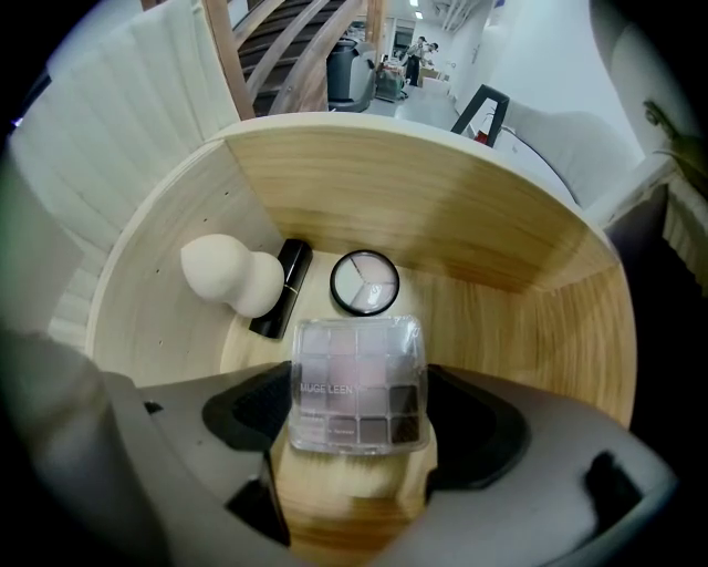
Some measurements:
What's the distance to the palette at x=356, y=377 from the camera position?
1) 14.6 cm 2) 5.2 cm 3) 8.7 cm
3) 8.7 cm
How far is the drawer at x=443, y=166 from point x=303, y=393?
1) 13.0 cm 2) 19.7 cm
1) 13.0 cm
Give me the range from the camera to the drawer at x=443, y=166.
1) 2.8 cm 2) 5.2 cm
2) 5.2 cm
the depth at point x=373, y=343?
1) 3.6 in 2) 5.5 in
1) 3.6 in
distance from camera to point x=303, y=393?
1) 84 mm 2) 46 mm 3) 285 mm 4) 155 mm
1) 84 mm
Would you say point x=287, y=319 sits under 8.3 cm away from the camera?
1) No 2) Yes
1) No
